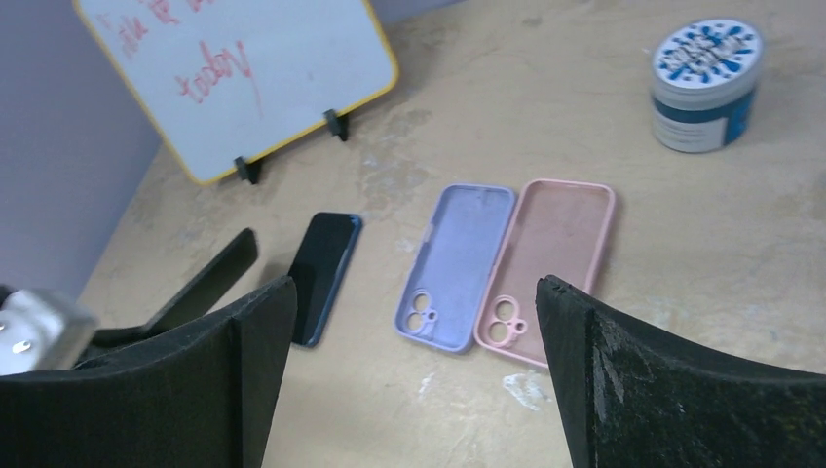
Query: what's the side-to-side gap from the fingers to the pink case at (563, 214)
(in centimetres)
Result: right 11.9
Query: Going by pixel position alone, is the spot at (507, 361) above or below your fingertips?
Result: below
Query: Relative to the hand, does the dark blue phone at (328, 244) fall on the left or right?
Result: left
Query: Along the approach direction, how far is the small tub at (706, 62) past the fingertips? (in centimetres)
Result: 17.8
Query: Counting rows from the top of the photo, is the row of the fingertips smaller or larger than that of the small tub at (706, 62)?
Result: larger
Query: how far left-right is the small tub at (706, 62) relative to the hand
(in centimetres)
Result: right 18.7
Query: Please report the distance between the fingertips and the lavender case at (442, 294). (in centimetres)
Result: 22.0
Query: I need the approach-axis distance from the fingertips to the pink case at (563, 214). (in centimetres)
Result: 15.4
